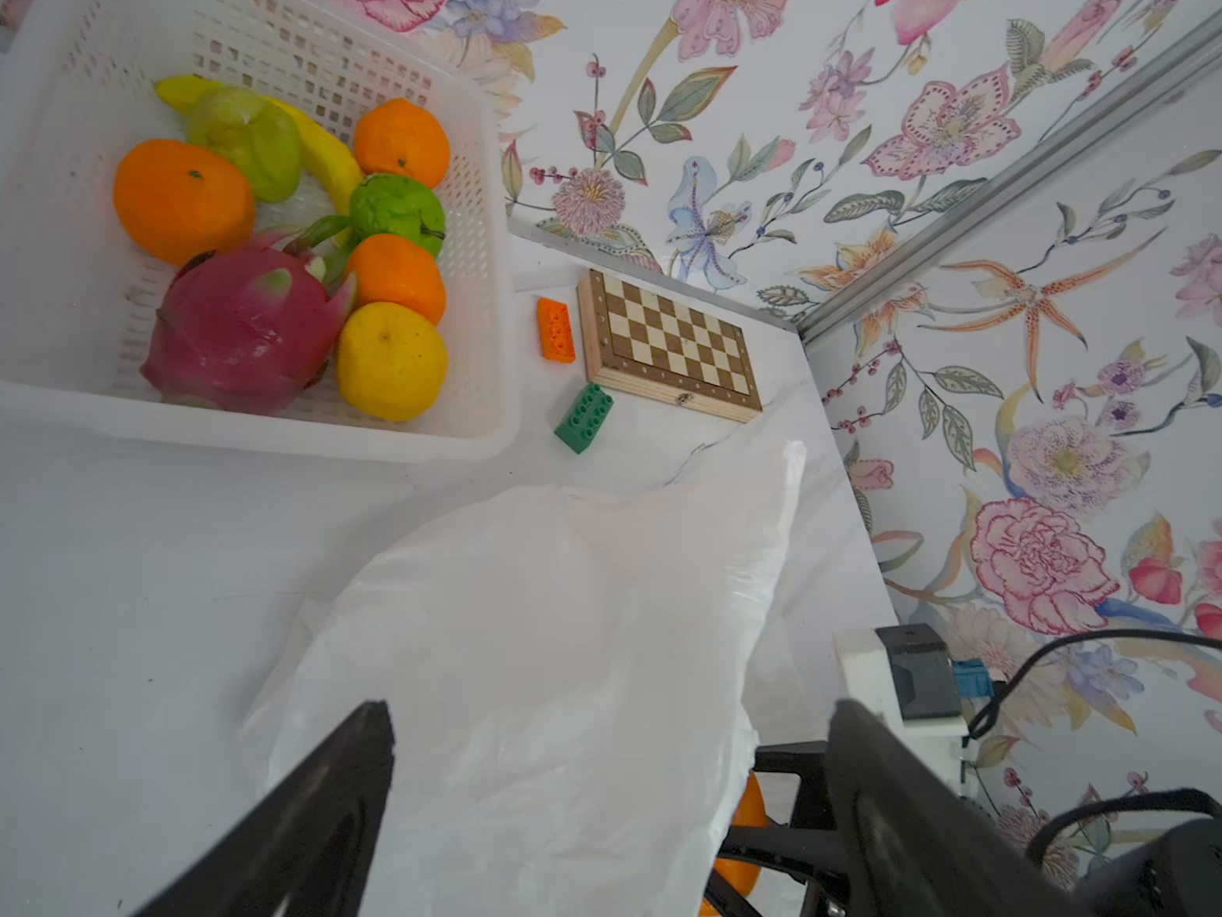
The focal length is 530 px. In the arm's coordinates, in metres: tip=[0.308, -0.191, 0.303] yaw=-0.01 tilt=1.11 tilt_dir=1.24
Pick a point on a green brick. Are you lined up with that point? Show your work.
Green brick: at (582, 418)
Spot straight below the gripper: (326, 771)
Error right in the picture ≈ 0.149 m
Error up in the picture ≈ 0.267 m
Picture right, in the arm's axes = (cos(yaw), sin(yaw)) = (cos(-0.01), sin(-0.01)) = (1.000, -0.010)
Picture up, in the arm's axes = (-sin(yaw), cos(yaw)) = (0.010, 1.000)
Move = error right × picture right + error up × picture up = 0.149 × (1.000, -0.010) + 0.267 × (0.010, 1.000) = (0.152, 0.266) m
Target = tip + move = (0.308, -0.191) + (0.152, 0.266) = (0.460, 0.075) m
Distance to move = √(0.152² + 0.266²) = 0.306 m
Lined up (within 0.02 m)? 0.306 ≥ 0.02, so no
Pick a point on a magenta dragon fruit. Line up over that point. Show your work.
Magenta dragon fruit: at (243, 325)
Spot straight below the gripper: (326, 771)
Error right in the picture ≈ -0.107 m
Error up in the picture ≈ 0.197 m
Picture right, in the arm's axes = (cos(yaw), sin(yaw)) = (cos(-0.01), sin(-0.01)) = (1.000, -0.010)
Picture up, in the arm's axes = (-sin(yaw), cos(yaw)) = (0.010, 1.000)
Move = error right × picture right + error up × picture up = -0.107 × (1.000, -0.010) + 0.197 × (0.010, 1.000) = (-0.105, 0.198) m
Target = tip + move = (0.308, -0.191) + (-0.105, 0.198) = (0.203, 0.007) m
Distance to move = √((-0.105)² + 0.198²) = 0.224 m
Already lined up (within 0.02 m)? 0.224 ≥ 0.02, so no
